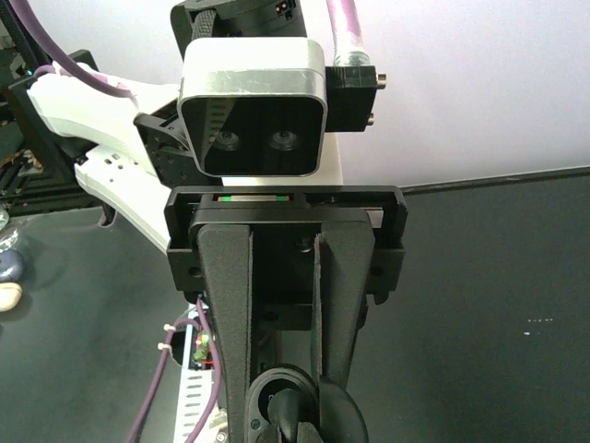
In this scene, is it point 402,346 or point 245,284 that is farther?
point 402,346

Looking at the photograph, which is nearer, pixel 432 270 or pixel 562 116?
pixel 432 270

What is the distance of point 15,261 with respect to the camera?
24.39 inches

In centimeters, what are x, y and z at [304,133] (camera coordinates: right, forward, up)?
(0.3, 12.2, 2.7)

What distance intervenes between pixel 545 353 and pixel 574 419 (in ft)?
0.25

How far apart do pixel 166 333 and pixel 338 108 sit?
0.48m

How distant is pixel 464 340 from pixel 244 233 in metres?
0.45

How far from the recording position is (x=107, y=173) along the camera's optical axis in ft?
1.39

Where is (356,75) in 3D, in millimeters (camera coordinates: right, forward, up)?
(20, 131, 47)

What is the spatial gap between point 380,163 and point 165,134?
0.55m

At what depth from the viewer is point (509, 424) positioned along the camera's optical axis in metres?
0.44

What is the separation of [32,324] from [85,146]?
0.998ft

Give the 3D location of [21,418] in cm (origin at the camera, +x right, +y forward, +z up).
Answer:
(-33.1, 46.5, -23.8)

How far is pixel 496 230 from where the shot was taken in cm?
63.3

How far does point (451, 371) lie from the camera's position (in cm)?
48.1

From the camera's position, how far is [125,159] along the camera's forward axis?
42.8cm

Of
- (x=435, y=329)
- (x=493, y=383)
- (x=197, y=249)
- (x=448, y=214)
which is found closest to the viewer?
(x=197, y=249)

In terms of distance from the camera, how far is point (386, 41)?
0.59 m

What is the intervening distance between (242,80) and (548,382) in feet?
1.70

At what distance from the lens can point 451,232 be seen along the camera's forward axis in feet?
2.09

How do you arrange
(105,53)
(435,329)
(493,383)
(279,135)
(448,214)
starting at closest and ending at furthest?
(279,135) < (493,383) < (435,329) < (105,53) < (448,214)

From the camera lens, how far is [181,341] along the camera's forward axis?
1.741ft
